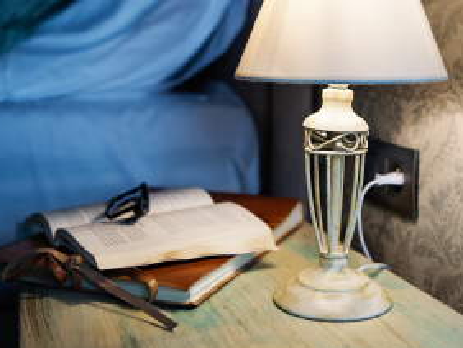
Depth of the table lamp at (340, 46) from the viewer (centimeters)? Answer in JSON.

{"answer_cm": 58.1}

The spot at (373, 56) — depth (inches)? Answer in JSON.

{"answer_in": 22.8}

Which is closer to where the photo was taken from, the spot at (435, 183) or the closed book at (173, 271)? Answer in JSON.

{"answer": "closed book at (173, 271)"}

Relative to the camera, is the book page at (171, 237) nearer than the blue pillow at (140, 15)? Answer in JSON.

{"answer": true}

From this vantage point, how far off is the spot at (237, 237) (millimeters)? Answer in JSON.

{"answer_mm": 683}

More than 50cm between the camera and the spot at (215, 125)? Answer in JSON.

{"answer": true}

